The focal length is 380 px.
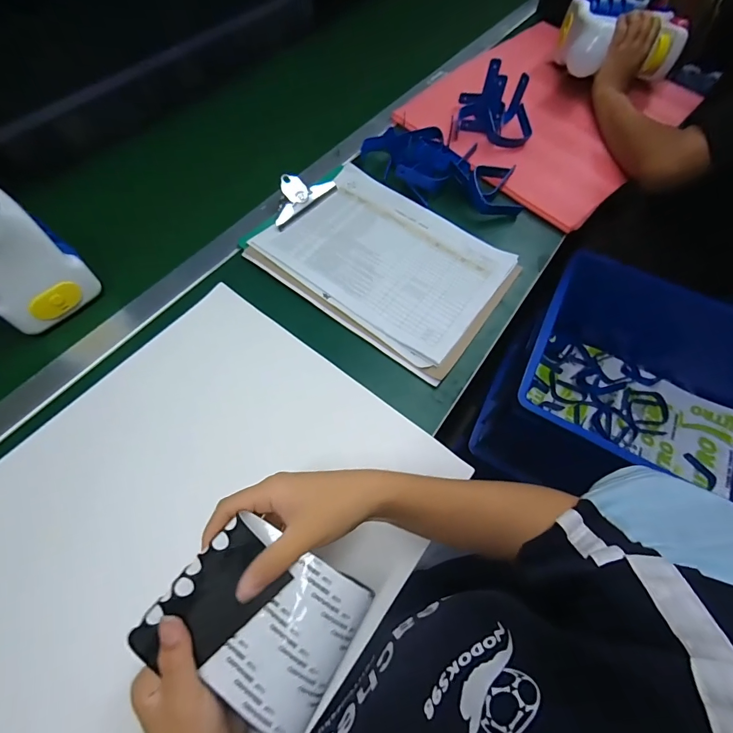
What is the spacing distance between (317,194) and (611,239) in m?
0.71

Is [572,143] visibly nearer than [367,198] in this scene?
No

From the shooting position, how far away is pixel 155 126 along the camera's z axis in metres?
0.99

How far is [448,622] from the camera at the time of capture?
0.29 m

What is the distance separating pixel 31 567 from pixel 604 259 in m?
1.12

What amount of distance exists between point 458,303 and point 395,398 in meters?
0.15

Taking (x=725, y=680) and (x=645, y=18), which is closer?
(x=725, y=680)

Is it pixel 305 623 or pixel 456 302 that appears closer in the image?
pixel 305 623

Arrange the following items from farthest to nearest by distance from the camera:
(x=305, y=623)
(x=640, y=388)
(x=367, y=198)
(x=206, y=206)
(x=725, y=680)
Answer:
(x=206, y=206) > (x=640, y=388) > (x=367, y=198) > (x=305, y=623) > (x=725, y=680)

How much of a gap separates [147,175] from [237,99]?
31.5cm

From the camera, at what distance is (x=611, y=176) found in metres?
0.63

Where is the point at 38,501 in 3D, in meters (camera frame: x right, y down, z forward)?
(-0.330, 0.135, 0.387)

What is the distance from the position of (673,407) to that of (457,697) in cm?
95.6

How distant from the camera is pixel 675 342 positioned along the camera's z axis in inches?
35.49

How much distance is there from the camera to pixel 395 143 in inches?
23.43

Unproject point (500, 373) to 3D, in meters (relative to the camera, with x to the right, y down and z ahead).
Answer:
(0.332, 0.016, 0.956)

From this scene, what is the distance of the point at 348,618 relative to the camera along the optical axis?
265mm

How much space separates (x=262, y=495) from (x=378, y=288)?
1.004 feet

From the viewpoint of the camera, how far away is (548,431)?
2.128 feet

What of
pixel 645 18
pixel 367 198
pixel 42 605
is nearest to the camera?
pixel 42 605

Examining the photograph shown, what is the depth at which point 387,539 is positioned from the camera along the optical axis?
14.73 inches

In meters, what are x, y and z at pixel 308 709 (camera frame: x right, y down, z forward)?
(-0.038, 0.224, 0.251)

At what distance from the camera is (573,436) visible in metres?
0.62
